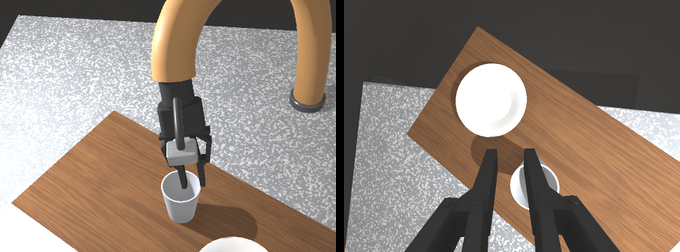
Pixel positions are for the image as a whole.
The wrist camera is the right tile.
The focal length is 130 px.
Q: How far is the plate located at (491, 100) located from the point at (536, 142)? A rough figure will do.
A: Approx. 15 centimetres
Q: the camera and the point at (589, 195) more than 70 centimetres apart?
A: No
Q: Which one's nearer, the point at (570, 49) or the point at (536, 142)?
A: The point at (536, 142)
Q: How much distance separates the camera from the plate located at (491, 100)? A rough figure will do.
A: Approx. 32 centimetres
Q: How distant is the point at (589, 195) from the point at (570, 49)? A rough figure will do.
A: Approx. 118 centimetres
Q: Farther one, the point at (573, 190) or the point at (359, 62)?
A: The point at (359, 62)
